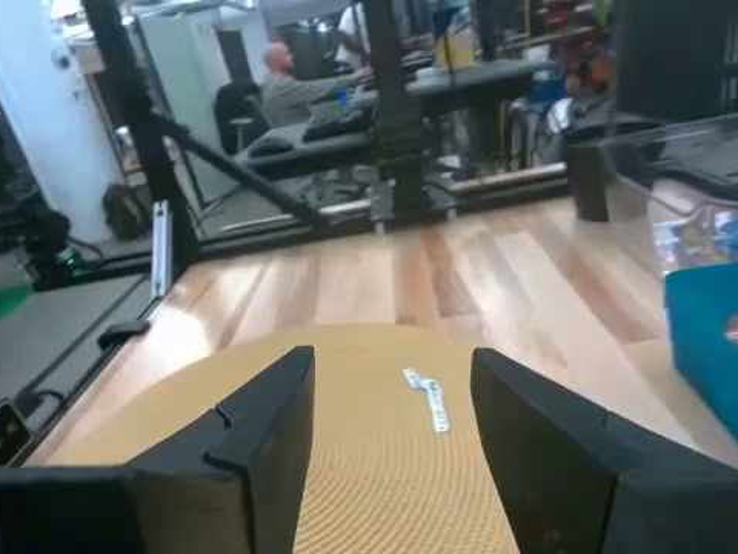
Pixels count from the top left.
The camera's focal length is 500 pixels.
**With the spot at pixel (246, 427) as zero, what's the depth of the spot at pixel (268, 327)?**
Roughly 47.3 centimetres farther from the camera.

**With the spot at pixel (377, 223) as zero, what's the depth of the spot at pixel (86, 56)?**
Roughly 346.9 centimetres farther from the camera.

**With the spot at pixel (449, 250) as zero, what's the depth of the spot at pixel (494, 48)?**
Roughly 81.5 centimetres farther from the camera.

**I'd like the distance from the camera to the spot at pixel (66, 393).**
49.1 centimetres or so.

